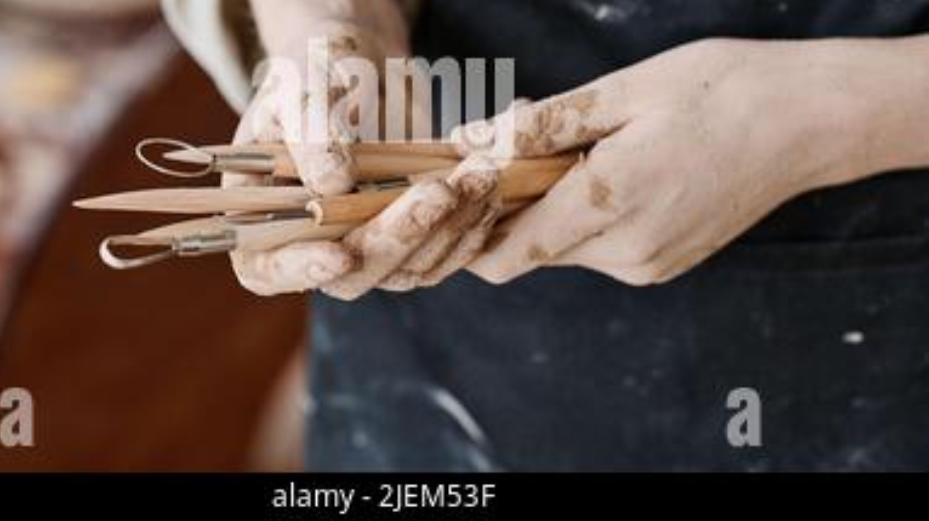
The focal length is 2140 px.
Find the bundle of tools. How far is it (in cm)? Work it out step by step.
Pixel: (285, 197)
Endpoints: (81, 207), (576, 158)
Size in the image = √((576 − 81)² + (207 − 158)²) = 497 px
Real size ≈ 19.5 cm
Depth = focal length × real size / size in the image = 2140 × 19.5 / 497 = 84.0 cm
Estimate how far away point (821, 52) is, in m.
0.898
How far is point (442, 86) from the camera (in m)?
1.037
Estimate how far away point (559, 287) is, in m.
1.025
